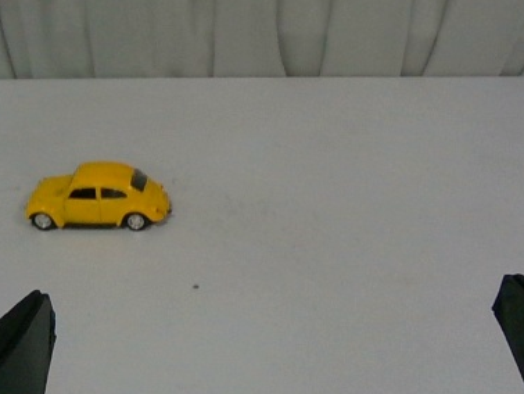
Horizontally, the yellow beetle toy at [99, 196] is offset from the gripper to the left.
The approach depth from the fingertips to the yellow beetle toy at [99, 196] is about 29.7cm.
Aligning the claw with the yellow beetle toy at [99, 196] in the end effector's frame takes 9.6cm left and 17.0cm down.
